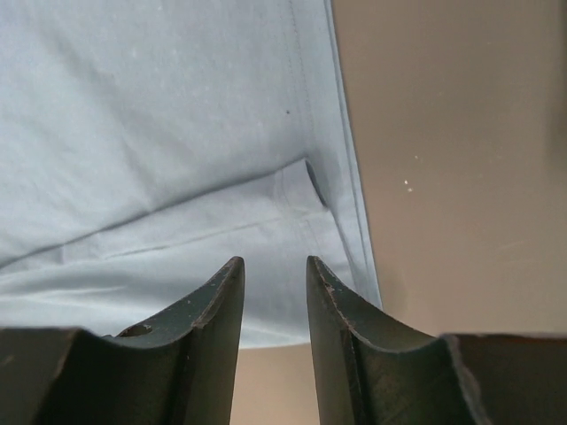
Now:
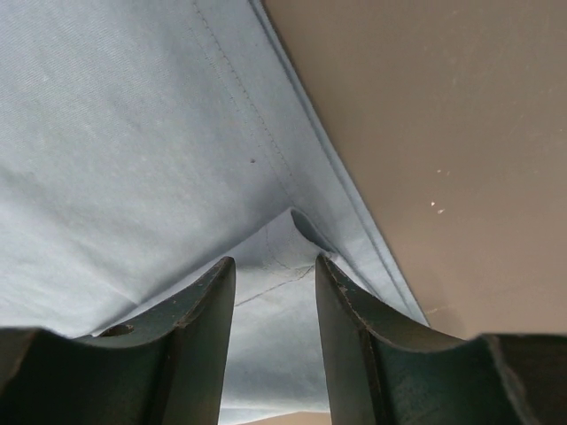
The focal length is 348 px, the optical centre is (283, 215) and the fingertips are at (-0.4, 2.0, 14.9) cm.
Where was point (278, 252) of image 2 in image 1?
[288, 190]
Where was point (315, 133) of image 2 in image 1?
[339, 103]
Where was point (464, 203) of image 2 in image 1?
[427, 187]
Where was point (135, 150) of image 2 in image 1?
[203, 80]
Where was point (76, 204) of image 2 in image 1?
[138, 110]
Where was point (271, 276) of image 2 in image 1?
[274, 209]
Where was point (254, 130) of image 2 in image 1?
[297, 89]
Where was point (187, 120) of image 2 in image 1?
[251, 68]
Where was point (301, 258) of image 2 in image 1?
[303, 201]
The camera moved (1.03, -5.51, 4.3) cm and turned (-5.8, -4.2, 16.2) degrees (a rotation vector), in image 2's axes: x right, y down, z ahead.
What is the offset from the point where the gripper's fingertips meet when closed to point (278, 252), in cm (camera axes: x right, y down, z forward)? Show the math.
In image 1: (288, 190)
Lens distortion: small
Without the rotation = (288, 190) rotated by (5.8, 4.2, -16.2) degrees = (301, 151)
Shift in y = 151 - 252 = -101 px
Pixels from centre = 151 - 215 = -64 px
Depth = (focal length * move down - pixels from centre * move ahead) / shift = (348 * (-5.51) - (-64) * 4.3) / (-101) = (-1917.48 - (-275.2)) / (-101) = -1642.28 / (-101) = 16.3 cm
Right of the camera = (x - centre x) * depth / focal length = (278 - 283) * 16.3 / 348 = -0.2 cm
Down from the camera = (y - centre y) * depth / focal length = (252 - 215) * 16.3 / 348 = 1.7 cm
Offset = (right, down, depth) - fingertips = (-0.2, 1.7, 16.3) - (-0.4, 2.0, 14.9) = (0.2, -0.3, 1.4) cm
Would closing now pinch that exact spot? maybe
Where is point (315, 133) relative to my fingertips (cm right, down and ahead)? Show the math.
In image 1: (339, 103)
Lens distortion: small
Without the rotation = (339, 103) rotated by (5.8, 4.2, -16.2) degrees = (327, 46)
Shift in y = 46 - 133 = -87 px
Pixels from centre = 46 - 215 = -169 px
Depth = (focal length * move down - pixels from centre * move ahead) / shift = (348 * (-5.51) - (-169) * 4.3) / (-87) = (-1917.48 - (-726.7)) / (-87) = -1190.78 / (-87) = 13.7 cm
Right of the camera = (x - centre x) * depth / focal length = (315 - 283) * 13.7 / 348 = 1.3 cm
Down from the camera = (y - centre y) * depth / focal length = (133 - 215) * 13.7 / 348 = -3.2 cm
Offset = (right, down, depth) - fingertips = (1.3, -3.2, 13.7) - (-0.4, 2.0, 14.9) = (1.7, -5.2, -1.2) cm
Would closing now pinch that exact spot? no
